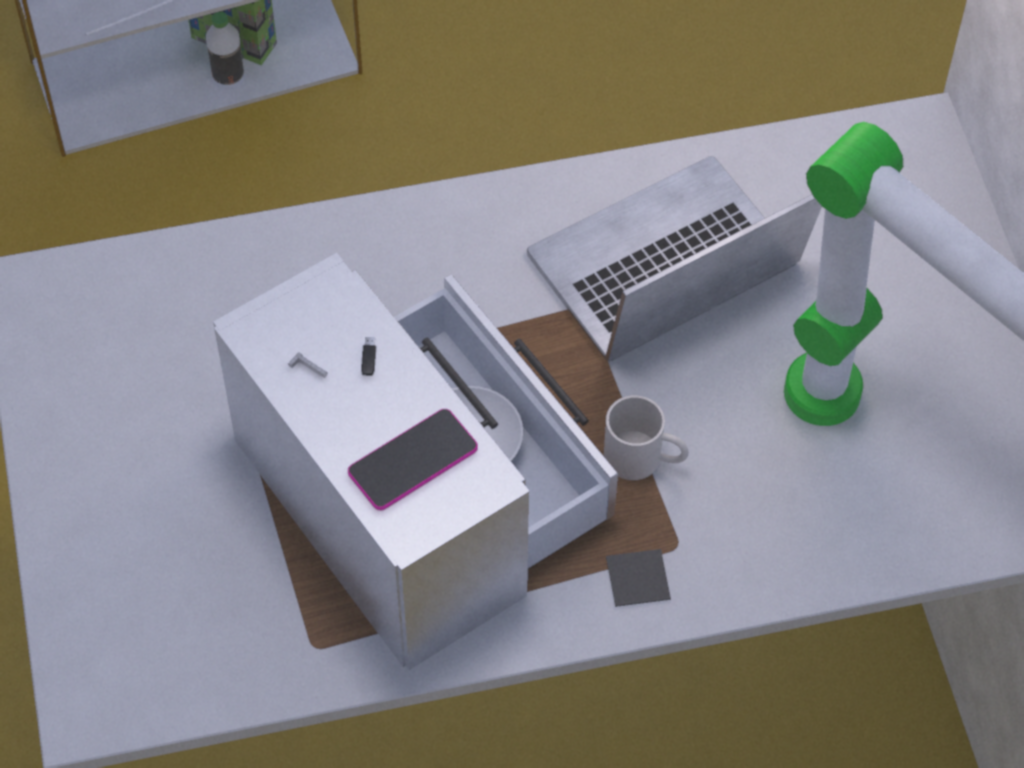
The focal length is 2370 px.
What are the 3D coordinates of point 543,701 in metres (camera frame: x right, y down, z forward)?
(0.052, 0.525, 3.913)

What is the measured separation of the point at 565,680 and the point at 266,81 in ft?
4.533

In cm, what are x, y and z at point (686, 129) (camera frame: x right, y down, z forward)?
(33.5, -48.9, 454.3)

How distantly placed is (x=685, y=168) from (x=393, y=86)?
140.7 cm

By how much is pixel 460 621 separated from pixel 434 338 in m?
0.432

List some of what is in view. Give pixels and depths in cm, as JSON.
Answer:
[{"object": "tile", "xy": [638, 577], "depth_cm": 297.2}, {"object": "mug", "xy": [638, 438], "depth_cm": 307.8}]

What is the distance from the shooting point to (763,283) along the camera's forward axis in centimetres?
321.3

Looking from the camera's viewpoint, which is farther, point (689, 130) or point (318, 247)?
point (689, 130)

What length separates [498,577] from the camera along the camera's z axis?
2.863 metres

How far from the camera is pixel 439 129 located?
4540mm

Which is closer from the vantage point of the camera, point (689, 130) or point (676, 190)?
point (676, 190)

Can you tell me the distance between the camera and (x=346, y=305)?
2.867 metres

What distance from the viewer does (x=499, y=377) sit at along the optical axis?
3.050m

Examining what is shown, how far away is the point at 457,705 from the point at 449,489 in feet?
4.083

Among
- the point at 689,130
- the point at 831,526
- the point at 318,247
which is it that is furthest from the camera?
the point at 689,130

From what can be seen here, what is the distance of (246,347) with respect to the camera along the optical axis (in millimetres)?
2835

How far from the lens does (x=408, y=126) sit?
454.4cm

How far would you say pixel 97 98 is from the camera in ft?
14.966
